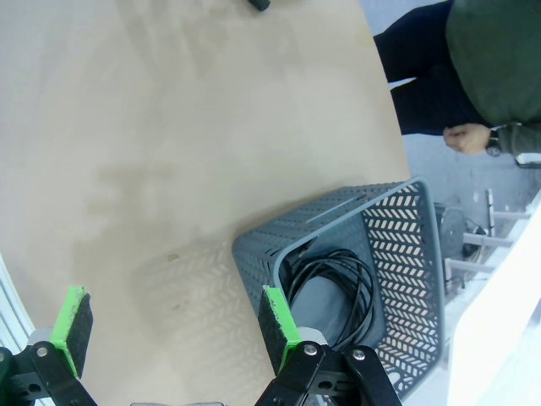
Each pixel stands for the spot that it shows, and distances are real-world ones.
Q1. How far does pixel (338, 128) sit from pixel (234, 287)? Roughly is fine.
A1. approx. 0.22 m

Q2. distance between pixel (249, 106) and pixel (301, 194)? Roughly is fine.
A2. approx. 0.12 m

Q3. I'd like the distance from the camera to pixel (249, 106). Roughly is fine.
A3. approx. 0.34 m

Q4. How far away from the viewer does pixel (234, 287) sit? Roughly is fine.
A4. approx. 0.34 m

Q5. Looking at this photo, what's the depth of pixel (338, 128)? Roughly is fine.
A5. approx. 0.34 m

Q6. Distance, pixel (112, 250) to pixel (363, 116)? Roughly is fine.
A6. approx. 0.33 m

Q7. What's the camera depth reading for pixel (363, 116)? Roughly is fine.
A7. approx. 0.34 m

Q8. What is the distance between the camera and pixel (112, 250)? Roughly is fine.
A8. approx. 0.32 m

